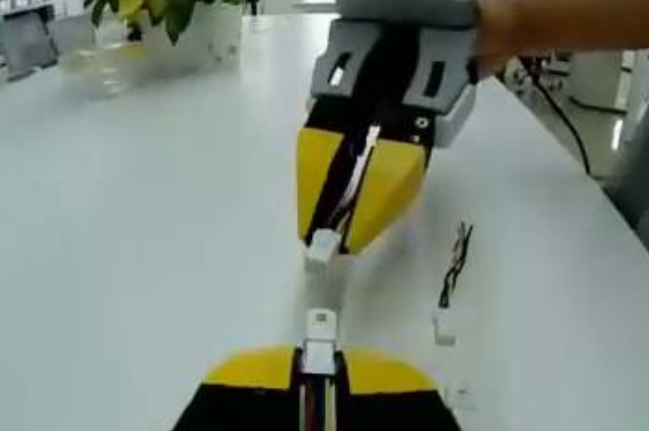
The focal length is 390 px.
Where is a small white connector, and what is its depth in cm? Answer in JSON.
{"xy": [324, 242], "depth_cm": 14.8}
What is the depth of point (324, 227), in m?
0.159
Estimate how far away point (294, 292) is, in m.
0.195
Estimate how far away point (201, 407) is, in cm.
7.1
